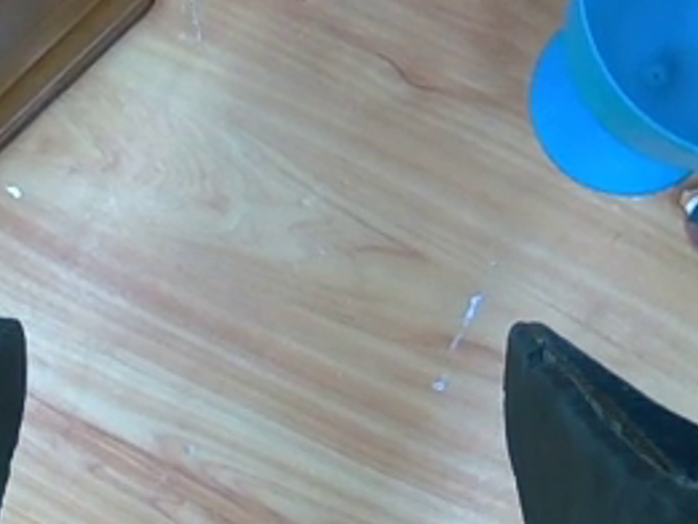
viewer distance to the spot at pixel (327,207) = 41 centimeters
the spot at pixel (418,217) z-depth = 41 centimeters
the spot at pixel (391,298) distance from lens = 41 centimeters
